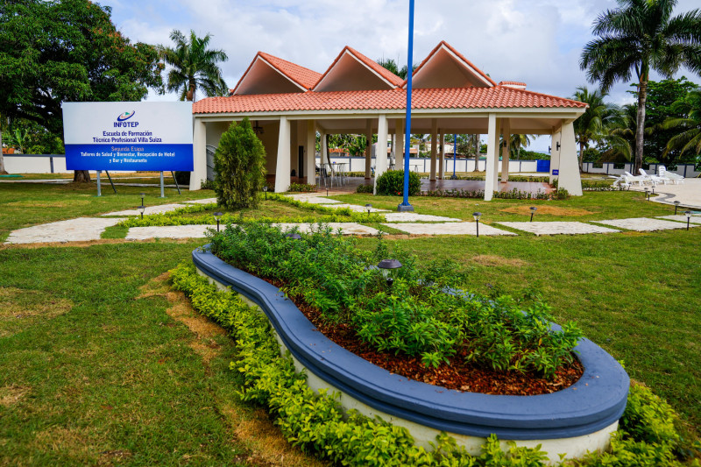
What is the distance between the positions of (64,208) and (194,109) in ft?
28.6

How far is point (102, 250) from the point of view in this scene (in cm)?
724

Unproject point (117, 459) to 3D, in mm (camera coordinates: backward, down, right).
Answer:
(-2535, 1243, -1279)

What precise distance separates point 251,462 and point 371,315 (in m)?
1.10

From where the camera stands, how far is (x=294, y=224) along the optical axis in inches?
383

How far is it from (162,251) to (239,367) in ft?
14.9

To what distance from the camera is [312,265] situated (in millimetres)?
3781

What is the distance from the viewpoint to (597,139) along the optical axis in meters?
47.8

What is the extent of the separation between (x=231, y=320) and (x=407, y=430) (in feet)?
7.73

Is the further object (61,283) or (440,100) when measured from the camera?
(440,100)

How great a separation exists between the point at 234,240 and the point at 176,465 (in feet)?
10.3

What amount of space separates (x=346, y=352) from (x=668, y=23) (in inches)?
1197

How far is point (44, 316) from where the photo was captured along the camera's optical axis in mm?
4523

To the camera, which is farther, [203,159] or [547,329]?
[203,159]

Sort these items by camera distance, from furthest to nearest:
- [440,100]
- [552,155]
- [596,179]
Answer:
[596,179]
[552,155]
[440,100]

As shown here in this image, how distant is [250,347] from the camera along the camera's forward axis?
3645mm

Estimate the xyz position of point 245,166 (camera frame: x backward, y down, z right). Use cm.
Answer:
(-1170, -171, -266)

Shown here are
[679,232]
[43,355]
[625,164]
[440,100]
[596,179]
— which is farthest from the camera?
[625,164]

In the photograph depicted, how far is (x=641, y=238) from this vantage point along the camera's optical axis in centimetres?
869

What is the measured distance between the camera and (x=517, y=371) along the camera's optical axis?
2646 mm

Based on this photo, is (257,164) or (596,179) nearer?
(257,164)

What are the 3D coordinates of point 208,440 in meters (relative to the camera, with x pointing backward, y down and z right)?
(-2.75, 1.23, -0.84)

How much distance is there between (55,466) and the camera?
2451 mm
